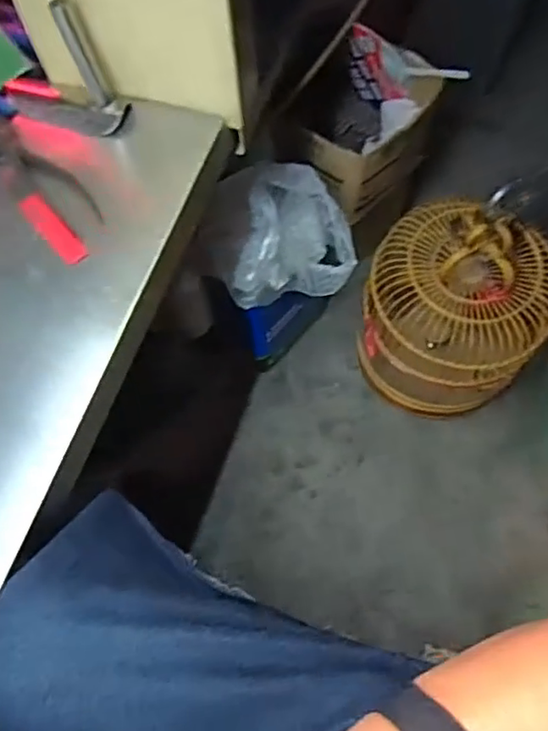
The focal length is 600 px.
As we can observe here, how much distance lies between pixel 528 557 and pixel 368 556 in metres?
0.31

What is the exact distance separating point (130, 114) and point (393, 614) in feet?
3.13

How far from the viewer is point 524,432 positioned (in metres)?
1.37

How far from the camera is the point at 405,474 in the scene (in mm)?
1208

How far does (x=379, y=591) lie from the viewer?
3.767 ft

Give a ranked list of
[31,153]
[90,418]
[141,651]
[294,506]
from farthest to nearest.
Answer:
[294,506], [31,153], [90,418], [141,651]

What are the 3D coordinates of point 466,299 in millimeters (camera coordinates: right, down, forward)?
(322, -109, 1017)

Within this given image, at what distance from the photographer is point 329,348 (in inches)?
52.02

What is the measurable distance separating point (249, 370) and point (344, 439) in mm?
254

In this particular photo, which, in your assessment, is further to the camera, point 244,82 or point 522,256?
point 522,256

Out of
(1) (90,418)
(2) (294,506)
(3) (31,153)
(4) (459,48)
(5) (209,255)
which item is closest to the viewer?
(1) (90,418)

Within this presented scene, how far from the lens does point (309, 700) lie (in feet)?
1.30

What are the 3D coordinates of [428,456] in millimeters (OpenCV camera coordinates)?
(312, 184, 1204)

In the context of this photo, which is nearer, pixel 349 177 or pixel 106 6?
pixel 106 6

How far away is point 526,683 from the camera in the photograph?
10.61 inches

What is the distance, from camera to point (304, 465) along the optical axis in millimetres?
1260

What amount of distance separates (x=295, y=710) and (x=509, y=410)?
1129 mm

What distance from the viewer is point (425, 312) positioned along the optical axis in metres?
1.01

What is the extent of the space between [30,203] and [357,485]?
839mm

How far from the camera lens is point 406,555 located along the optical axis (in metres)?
1.16

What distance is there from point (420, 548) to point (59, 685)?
876 millimetres

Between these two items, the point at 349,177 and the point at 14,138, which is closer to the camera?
the point at 14,138

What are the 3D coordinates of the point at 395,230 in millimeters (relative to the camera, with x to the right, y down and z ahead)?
(222, -245, 1114)
